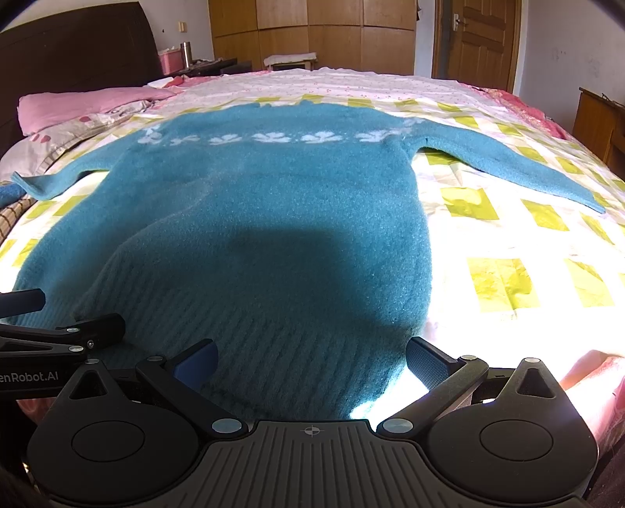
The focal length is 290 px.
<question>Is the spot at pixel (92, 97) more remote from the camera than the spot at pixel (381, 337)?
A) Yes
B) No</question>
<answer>A)</answer>
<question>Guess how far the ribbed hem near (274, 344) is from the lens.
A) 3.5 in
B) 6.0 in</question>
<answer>B)</answer>
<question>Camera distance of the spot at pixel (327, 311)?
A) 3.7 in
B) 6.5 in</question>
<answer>B)</answer>
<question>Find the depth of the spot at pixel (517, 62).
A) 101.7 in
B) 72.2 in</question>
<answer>B)</answer>
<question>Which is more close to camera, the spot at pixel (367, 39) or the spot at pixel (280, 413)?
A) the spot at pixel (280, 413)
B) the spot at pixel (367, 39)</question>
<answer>A)</answer>
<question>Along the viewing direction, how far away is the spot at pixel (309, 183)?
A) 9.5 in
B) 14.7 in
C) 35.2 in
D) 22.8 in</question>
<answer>A)</answer>
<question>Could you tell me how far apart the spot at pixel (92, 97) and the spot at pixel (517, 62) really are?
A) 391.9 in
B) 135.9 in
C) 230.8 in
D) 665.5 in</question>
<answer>B)</answer>
